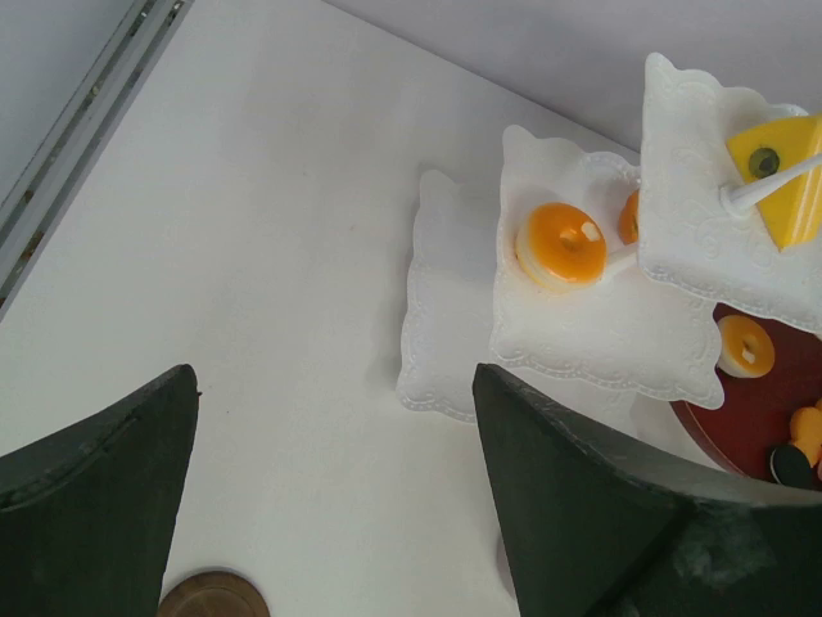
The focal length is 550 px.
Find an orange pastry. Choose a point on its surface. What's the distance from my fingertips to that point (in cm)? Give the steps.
Where the fingertips would meet: pixel (336, 376), depth ≈ 14.9 cm
Orange pastry: pixel (560, 244), depth ≈ 39.5 cm
Forward = object depth - fingertip depth = 39.5 - 14.9 = 24.6 cm
Right of the fingertips ≈ 15.8 cm
Down from the fingertips ≈ -6.5 cm
Distance = sqrt(forward^2 + right^2 + down^2) = sqrt(24.6^2 + 15.8^2 + (-6.5)^2) = 30.0 cm
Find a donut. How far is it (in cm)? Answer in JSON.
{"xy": [745, 360], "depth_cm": 56.7}
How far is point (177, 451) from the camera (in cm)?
13.0
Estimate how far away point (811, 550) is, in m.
0.047
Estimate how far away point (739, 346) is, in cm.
57.1
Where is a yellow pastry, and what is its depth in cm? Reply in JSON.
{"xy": [772, 147], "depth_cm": 30.9}
